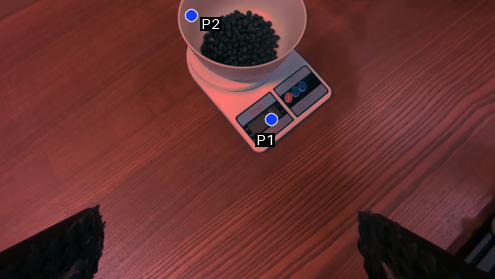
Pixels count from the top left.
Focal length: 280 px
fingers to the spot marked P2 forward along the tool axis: 33.8 centimetres.
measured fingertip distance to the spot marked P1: 30.6 centimetres.
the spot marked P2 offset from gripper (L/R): 6.2 centimetres left.
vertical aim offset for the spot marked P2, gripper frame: 4.4 centimetres up.
